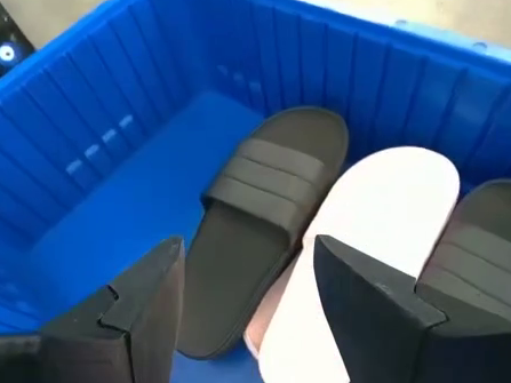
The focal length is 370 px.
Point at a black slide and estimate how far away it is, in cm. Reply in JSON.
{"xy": [268, 190], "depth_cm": 34.8}
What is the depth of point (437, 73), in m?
0.304
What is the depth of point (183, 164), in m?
0.530
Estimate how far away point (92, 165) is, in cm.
51.4
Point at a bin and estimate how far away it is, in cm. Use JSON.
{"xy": [60, 175], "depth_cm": 48.7}
